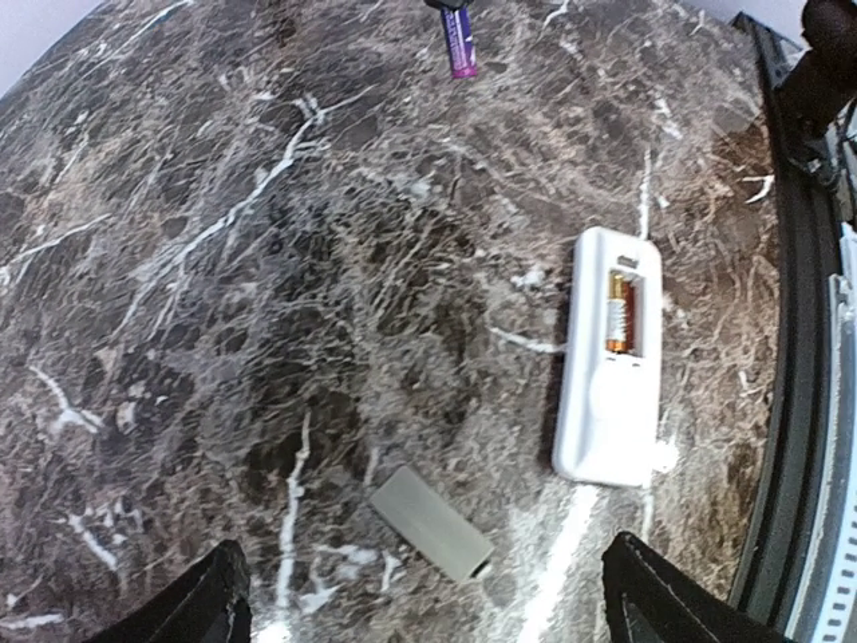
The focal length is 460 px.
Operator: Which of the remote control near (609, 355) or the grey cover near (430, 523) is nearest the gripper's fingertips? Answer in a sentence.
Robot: That would be the grey cover.
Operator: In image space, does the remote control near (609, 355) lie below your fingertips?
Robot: No.
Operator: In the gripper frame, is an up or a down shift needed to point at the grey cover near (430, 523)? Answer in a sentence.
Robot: The gripper should go down.
